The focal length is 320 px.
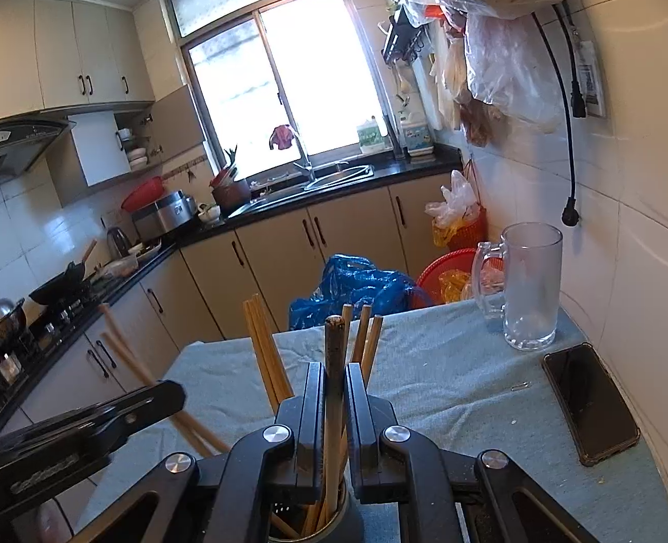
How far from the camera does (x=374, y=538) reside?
204 mm

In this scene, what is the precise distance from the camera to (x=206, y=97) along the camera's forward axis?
1764 mm

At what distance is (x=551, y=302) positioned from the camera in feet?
1.050

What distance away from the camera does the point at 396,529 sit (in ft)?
0.683

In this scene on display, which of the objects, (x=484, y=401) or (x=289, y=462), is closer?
(x=289, y=462)

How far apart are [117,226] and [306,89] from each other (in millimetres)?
1410

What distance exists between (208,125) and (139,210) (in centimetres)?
78.0

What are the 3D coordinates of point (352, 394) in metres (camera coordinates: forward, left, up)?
(0.100, -0.006, -0.041)

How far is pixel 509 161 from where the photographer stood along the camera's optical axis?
0.721 meters

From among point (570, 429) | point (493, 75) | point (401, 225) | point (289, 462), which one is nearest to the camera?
point (289, 462)

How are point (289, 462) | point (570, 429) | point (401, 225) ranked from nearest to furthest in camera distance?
point (289, 462) → point (570, 429) → point (401, 225)

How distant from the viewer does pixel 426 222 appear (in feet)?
4.380

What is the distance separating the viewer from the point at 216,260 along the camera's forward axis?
4.989 ft

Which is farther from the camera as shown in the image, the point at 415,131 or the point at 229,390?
the point at 415,131

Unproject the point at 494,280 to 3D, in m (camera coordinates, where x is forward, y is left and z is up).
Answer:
(0.751, -0.419, -0.020)

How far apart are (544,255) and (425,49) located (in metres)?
1.177

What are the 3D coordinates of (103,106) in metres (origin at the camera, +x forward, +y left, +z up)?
(1.215, 1.256, 0.937)

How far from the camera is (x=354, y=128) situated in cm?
178.0

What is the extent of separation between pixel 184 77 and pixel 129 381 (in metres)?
1.832

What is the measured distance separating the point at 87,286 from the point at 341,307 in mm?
1130

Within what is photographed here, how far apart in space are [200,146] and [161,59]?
740 millimetres

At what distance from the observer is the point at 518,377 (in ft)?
1.042

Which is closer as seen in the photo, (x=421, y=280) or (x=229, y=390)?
(x=229, y=390)
